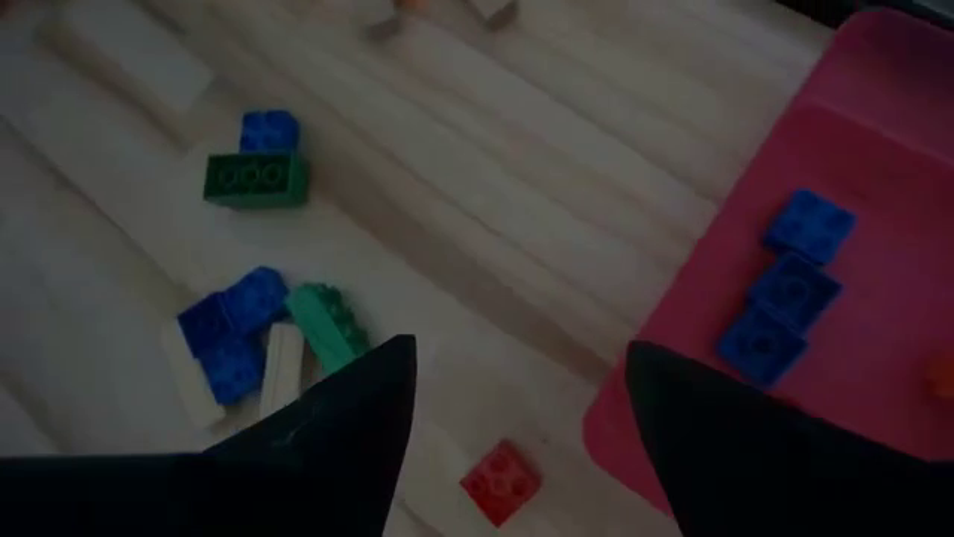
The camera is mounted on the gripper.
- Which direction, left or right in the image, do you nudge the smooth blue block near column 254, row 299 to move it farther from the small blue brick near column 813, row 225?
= left
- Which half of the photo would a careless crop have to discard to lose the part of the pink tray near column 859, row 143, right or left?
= right
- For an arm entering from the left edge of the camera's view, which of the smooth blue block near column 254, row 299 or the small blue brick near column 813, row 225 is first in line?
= the smooth blue block
